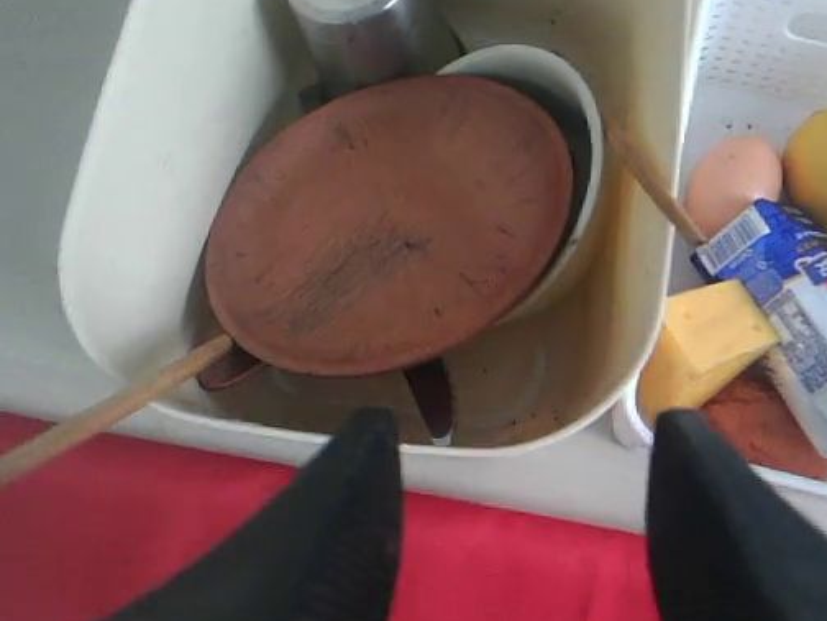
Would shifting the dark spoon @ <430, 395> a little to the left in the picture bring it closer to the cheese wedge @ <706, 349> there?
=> no
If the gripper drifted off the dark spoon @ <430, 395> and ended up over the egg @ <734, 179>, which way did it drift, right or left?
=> right
